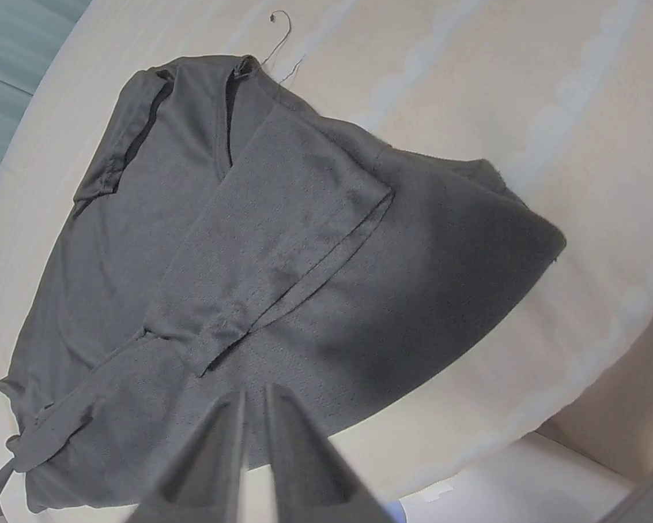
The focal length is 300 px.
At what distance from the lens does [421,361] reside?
0.376 feet

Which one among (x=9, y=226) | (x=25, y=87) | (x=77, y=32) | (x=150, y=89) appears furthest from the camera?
(x=25, y=87)

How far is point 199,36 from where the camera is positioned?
225 millimetres

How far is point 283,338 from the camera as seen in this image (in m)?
0.140

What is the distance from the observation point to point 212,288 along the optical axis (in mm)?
161

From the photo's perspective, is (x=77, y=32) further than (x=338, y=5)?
Yes

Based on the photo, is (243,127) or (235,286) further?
(243,127)

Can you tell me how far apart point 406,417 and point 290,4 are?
0.276 meters

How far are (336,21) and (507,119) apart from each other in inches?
5.01

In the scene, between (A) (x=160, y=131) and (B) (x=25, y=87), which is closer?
(A) (x=160, y=131)

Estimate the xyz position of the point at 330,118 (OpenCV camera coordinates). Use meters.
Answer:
(0.005, -0.076, 0.152)

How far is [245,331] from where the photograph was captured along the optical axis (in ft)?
0.485

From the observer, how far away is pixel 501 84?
12.4 cm

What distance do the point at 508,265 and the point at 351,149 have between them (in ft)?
0.283

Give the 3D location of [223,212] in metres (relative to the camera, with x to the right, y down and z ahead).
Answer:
(-0.060, -0.029, 0.167)

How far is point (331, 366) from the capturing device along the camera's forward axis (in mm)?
127

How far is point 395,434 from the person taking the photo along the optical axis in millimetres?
124

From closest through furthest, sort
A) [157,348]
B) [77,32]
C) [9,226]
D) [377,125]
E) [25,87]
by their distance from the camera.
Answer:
[377,125], [157,348], [9,226], [77,32], [25,87]

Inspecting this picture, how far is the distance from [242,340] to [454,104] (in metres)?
0.158

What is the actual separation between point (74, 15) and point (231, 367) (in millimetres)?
1660

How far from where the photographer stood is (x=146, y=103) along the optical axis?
214mm

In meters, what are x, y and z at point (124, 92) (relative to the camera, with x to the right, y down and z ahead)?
(-0.207, -0.181, 0.237)

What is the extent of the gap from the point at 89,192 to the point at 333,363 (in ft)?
0.946
